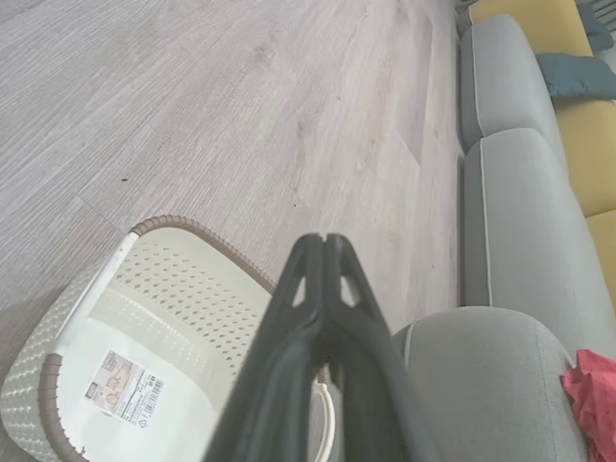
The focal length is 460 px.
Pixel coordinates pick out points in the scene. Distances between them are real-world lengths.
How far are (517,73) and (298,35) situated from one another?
145.7 centimetres

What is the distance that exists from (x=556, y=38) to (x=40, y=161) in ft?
10.342

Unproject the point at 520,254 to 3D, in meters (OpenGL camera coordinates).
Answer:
(0.650, -0.071, -1.368)

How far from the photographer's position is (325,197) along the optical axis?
0.987m

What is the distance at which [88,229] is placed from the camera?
0.551 m

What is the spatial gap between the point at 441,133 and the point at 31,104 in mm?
1609

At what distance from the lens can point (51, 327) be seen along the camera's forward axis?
1.346 feet

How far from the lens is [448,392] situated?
72.0 centimetres

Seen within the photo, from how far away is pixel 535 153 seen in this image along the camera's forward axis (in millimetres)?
1665

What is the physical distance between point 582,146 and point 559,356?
6.702 ft

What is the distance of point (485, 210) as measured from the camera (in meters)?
1.587

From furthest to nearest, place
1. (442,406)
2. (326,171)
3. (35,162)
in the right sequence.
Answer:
1. (326,171)
2. (442,406)
3. (35,162)

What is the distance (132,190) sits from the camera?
61.2 cm

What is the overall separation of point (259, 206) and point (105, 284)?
0.445 metres

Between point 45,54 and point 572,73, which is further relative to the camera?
point 572,73

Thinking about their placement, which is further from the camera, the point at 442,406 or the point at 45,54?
the point at 442,406

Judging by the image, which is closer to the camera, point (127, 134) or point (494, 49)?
point (127, 134)

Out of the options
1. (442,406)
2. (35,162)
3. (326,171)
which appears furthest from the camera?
(326,171)

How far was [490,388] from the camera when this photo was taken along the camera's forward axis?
2.251 ft

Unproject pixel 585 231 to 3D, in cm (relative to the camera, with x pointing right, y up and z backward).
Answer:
(102.3, -0.5, -161.7)

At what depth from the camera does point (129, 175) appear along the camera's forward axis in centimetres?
61.4

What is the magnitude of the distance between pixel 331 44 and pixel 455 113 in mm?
1124

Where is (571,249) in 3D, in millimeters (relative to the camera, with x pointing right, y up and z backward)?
(792, -57, -1326)
